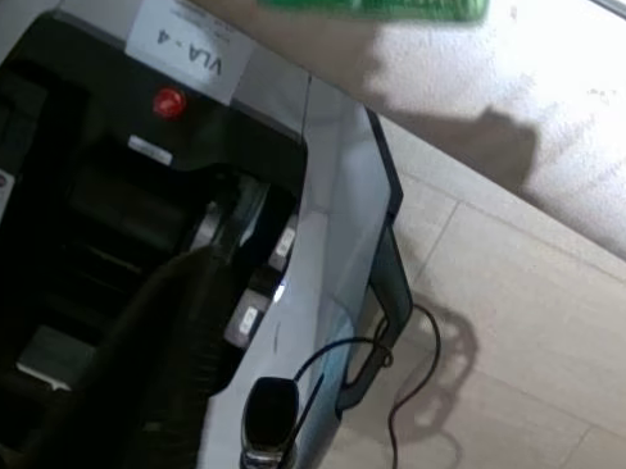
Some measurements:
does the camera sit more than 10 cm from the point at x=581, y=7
yes

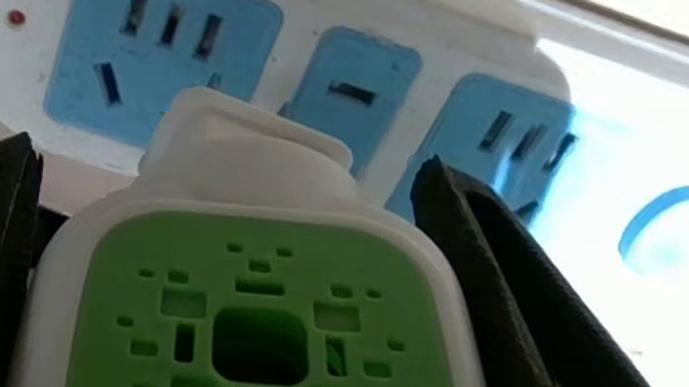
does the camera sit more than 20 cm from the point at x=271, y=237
no

